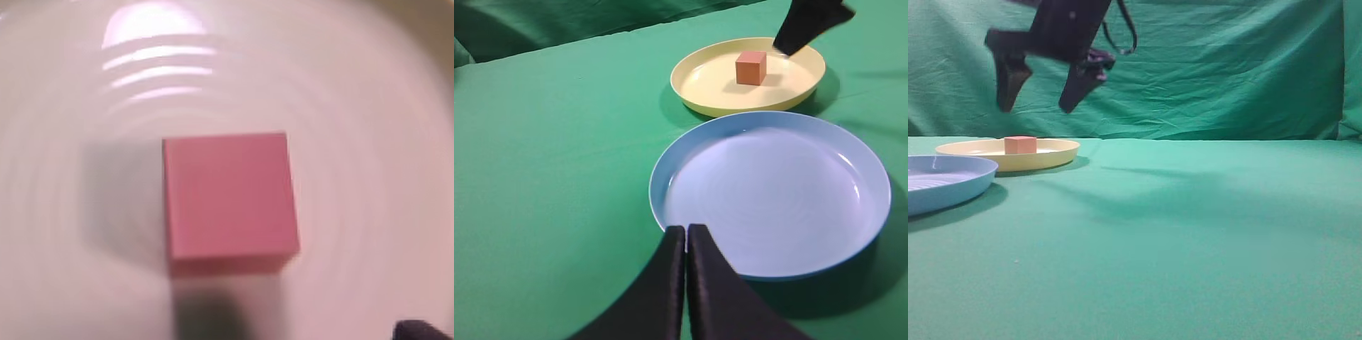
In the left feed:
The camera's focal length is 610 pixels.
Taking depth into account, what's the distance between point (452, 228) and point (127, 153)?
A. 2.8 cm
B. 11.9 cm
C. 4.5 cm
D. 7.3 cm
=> B
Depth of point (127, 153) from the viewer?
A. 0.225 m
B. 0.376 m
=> A
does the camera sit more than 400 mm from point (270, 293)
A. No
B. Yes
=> A
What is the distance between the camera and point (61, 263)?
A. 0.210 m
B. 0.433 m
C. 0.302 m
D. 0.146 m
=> A
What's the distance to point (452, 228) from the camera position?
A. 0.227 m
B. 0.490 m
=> A
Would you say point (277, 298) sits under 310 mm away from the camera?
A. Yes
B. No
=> A
